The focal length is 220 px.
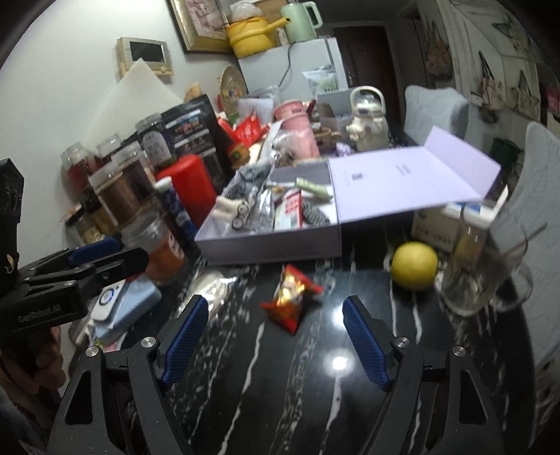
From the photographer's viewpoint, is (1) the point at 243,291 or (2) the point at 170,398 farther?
(1) the point at 243,291

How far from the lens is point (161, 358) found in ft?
0.215

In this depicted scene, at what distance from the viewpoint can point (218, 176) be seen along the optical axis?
0.492 metres

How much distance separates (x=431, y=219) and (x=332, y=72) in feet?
2.266

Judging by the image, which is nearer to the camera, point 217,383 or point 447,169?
point 217,383

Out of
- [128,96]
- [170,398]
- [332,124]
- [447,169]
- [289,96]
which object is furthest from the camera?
[289,96]

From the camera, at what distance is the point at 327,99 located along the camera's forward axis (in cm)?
56.1

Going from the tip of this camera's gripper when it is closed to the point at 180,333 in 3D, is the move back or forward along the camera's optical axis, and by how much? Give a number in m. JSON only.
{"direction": "back", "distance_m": 0.049}

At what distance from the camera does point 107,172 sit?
9.61 inches

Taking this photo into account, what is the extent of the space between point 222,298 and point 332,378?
0.181m

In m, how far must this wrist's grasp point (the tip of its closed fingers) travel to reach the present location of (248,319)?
0.152

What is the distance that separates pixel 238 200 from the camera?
37.8 centimetres

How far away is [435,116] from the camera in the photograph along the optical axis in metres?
0.472

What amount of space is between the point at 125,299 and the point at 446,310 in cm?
47.7

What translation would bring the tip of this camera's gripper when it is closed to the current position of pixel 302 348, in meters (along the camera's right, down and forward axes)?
(0.028, 0.084, 0.084)

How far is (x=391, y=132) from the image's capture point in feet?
2.272

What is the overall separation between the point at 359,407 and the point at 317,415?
41mm

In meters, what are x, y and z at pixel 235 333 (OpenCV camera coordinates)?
(-0.050, 0.118, 0.248)

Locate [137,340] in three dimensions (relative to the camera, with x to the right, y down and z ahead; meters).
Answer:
(-0.222, 0.162, 0.265)

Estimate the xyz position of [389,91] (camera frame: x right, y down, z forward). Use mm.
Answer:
(1950, -2521, 2677)

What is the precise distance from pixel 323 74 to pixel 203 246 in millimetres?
700

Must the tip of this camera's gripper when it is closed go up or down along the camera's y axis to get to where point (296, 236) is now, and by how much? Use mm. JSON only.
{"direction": "up", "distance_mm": 39}

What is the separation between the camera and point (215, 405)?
0.583 feet

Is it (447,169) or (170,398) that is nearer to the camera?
(170,398)

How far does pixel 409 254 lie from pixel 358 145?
1.395ft

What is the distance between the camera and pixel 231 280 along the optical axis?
12.57 inches

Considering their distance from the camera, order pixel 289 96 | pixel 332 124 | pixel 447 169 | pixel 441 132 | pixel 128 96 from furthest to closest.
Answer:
pixel 289 96, pixel 332 124, pixel 128 96, pixel 441 132, pixel 447 169
